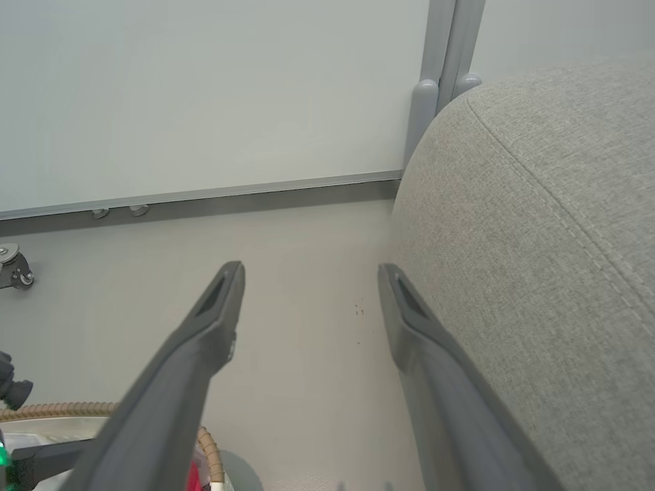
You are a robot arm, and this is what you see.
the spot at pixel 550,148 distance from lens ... 7.8 in.
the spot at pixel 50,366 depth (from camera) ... 18.1 in.
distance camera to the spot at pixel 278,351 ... 18.5 in.
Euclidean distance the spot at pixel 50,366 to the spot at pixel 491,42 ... 31.8 in.
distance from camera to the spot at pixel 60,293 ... 21.8 in.
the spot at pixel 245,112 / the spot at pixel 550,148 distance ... 17.3 in.
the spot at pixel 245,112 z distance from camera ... 20.5 in.
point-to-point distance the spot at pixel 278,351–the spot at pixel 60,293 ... 16.6 in.
